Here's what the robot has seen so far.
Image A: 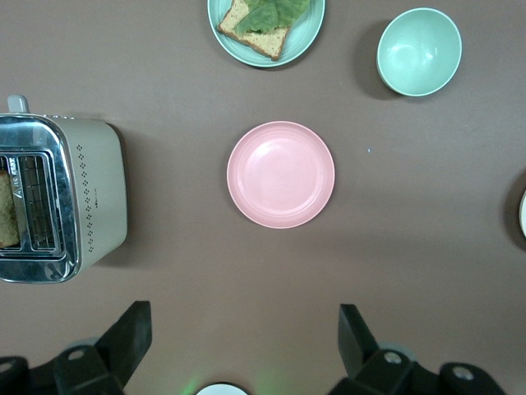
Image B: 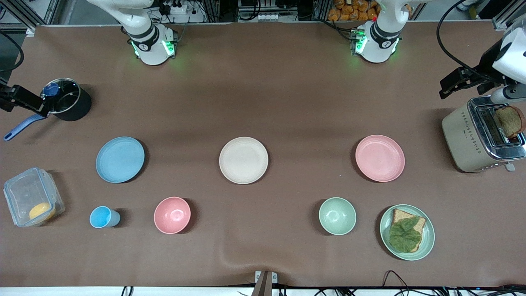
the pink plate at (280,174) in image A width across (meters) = 0.202
